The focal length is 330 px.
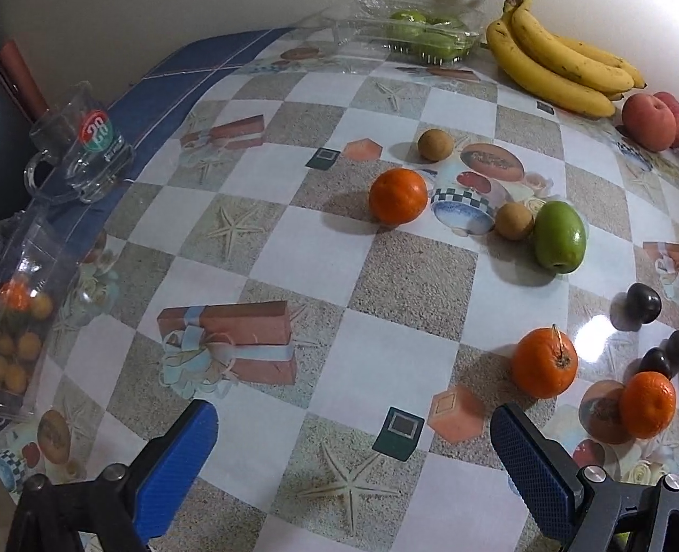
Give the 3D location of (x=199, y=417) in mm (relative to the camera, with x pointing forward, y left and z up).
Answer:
(93, 46, -45)

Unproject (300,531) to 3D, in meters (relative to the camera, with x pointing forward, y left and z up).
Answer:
(0.130, 0.021, -0.129)

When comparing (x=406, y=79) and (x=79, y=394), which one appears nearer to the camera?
(x=79, y=394)

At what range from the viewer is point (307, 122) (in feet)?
0.897

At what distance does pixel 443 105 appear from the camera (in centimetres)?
26.8

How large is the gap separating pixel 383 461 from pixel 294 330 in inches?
3.43

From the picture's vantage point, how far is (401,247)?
0.202 m

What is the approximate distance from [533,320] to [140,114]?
0.501 m

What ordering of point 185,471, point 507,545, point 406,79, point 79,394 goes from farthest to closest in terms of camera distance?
point 406,79
point 79,394
point 507,545
point 185,471

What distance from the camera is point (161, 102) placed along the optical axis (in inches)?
14.14

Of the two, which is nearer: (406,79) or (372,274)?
(372,274)

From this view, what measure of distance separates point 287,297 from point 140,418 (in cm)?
12.5

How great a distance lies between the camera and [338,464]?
5.74 inches

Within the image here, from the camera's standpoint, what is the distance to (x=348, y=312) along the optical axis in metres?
0.185

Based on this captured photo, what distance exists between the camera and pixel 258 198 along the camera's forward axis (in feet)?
0.773

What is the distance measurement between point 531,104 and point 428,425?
1.060 ft

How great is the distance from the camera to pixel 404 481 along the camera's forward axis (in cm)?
13.8

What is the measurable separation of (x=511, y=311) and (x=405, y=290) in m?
0.065

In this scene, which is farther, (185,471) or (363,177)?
(363,177)

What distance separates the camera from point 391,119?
0.264 metres

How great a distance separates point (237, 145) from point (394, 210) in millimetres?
169

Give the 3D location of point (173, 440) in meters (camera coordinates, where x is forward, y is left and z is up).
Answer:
(0.077, 0.049, -0.046)

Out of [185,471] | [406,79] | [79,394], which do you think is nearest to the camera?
[185,471]
